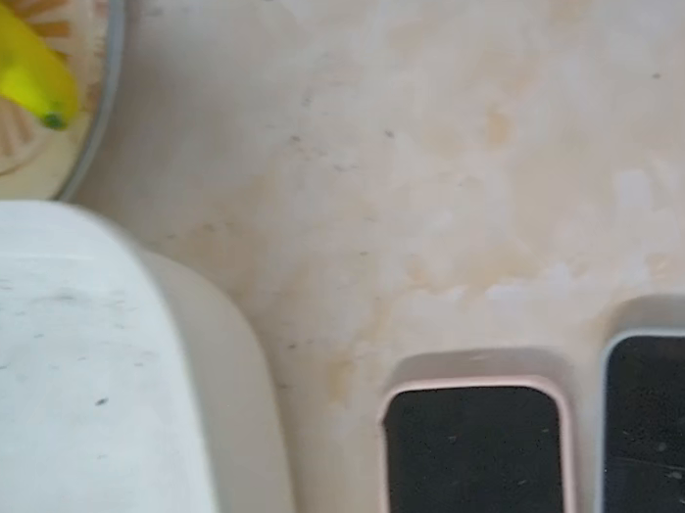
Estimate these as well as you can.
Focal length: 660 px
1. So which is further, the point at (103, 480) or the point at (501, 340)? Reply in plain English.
The point at (103, 480) is further away.
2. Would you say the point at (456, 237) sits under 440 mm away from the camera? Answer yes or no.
yes
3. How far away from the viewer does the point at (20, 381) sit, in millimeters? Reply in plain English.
Roughly 359 mm.
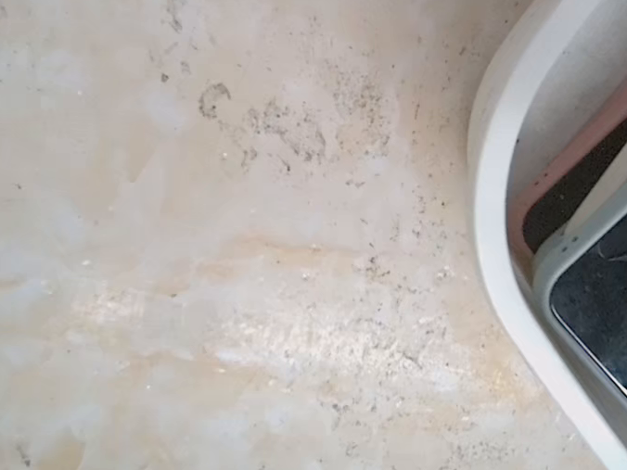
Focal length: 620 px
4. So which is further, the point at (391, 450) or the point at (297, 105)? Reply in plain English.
The point at (391, 450) is further away.
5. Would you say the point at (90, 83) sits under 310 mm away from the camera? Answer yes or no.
yes
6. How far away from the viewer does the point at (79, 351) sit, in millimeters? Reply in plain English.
Roughly 243 mm.
